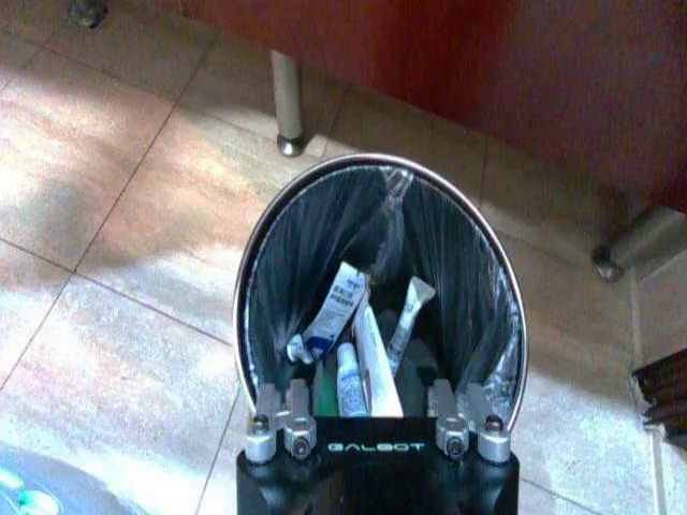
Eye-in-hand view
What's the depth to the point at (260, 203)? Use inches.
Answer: about 24.5 in
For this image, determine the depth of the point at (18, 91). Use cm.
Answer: about 65.6 cm
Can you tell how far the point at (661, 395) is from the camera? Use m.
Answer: about 0.508 m
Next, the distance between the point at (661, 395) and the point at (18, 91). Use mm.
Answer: about 1159 mm
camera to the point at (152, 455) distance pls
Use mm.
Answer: about 468 mm
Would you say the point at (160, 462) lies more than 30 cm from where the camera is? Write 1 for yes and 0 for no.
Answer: 1
